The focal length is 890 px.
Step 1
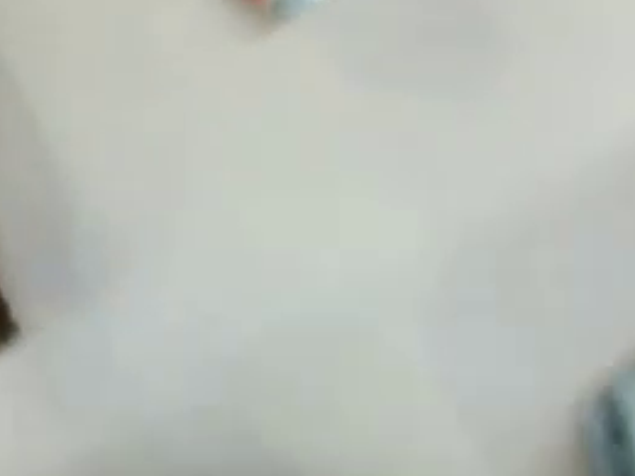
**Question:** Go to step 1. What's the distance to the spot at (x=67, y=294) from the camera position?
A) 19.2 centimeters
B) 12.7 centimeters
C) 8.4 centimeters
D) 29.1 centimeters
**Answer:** D

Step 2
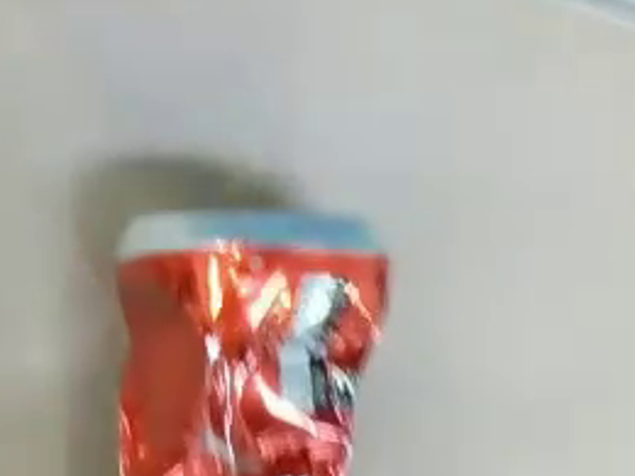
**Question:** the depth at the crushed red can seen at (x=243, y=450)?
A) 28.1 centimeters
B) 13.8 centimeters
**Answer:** B

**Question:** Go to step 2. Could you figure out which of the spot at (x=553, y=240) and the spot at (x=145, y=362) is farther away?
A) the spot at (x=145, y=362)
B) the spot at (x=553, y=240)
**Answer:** B

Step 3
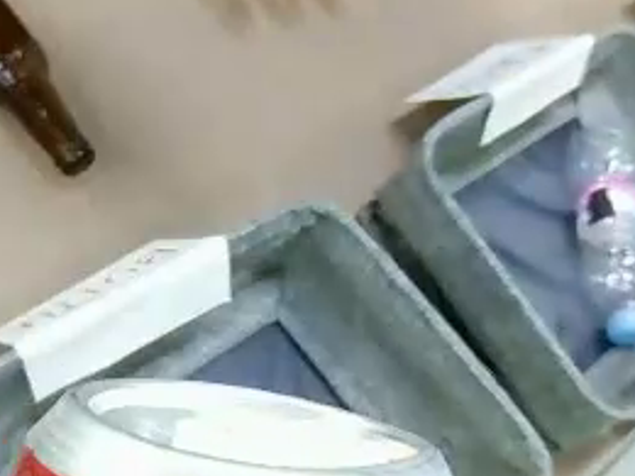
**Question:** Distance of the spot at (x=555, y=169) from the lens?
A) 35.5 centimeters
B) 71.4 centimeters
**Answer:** B

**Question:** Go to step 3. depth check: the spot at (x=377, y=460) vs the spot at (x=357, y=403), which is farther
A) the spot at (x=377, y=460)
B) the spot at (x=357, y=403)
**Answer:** B

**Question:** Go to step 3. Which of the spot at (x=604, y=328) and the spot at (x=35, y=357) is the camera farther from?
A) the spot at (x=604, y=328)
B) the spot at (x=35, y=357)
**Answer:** A

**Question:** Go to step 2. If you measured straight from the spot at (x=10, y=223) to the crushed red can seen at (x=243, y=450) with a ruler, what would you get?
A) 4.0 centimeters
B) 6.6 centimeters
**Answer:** B

